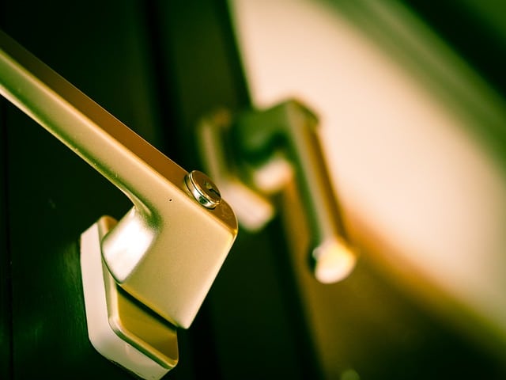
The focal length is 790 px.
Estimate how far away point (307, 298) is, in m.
0.423
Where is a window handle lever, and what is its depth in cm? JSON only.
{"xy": [272, 169], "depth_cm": 44.7}
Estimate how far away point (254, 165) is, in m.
0.448
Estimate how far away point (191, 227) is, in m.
0.294
